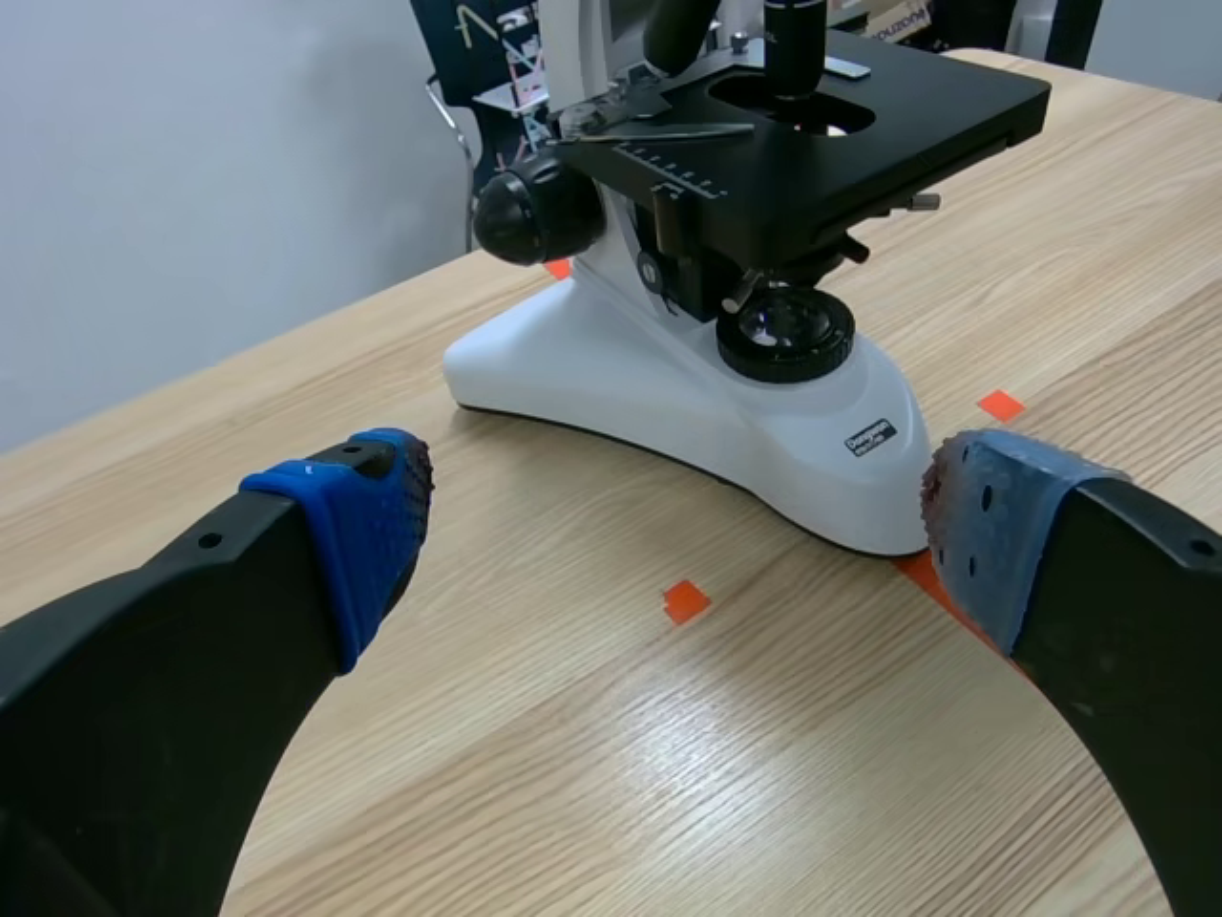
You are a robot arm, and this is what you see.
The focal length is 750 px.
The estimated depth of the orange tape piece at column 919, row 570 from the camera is 348 mm.
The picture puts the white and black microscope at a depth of 244 mm.
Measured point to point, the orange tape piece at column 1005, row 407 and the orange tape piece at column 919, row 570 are 128 mm apart.
